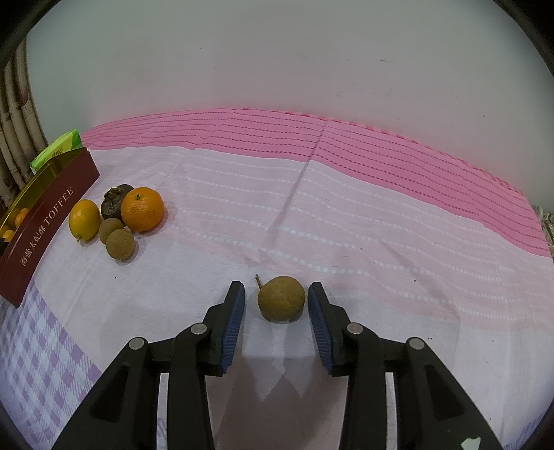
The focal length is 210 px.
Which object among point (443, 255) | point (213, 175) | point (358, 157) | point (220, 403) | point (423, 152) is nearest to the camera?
point (220, 403)

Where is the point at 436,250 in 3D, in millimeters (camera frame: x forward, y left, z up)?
(146, -139, -13)

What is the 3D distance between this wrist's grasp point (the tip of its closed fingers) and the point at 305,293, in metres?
0.017

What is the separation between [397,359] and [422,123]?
1.126ft

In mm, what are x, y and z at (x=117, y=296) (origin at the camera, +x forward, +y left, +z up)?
(120, 116, -45)

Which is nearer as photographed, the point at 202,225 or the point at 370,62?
the point at 202,225

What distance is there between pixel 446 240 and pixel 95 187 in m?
0.416

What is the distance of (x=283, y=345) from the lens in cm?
10.6

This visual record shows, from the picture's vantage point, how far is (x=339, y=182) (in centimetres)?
19.5

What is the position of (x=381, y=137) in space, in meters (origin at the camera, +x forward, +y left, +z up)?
(0.260, -0.153, 0.141)

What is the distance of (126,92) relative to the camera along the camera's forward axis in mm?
332

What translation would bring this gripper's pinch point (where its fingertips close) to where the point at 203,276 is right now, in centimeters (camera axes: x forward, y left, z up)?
(0.4, 4.9, 0.9)

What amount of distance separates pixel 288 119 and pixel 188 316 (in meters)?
0.292

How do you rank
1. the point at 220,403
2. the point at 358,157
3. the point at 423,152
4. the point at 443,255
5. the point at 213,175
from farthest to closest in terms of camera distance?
the point at 423,152, the point at 358,157, the point at 213,175, the point at 443,255, the point at 220,403

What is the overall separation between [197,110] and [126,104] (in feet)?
0.803

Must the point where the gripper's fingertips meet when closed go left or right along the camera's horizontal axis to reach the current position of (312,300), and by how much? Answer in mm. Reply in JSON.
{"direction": "right", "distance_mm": 18}

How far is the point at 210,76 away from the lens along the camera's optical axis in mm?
288

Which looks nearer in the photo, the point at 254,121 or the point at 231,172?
the point at 231,172

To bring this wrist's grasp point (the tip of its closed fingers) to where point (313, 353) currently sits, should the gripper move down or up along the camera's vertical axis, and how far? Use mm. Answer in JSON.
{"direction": "down", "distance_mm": 28}

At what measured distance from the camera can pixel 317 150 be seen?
9.02 inches

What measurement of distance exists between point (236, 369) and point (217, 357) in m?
0.042

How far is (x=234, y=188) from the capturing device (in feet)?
0.624

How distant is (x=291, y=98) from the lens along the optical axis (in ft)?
0.959

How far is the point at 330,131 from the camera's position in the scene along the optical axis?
0.865 feet

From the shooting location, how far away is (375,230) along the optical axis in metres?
0.159

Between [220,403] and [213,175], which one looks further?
[213,175]

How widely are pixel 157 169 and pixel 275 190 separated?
0.150m
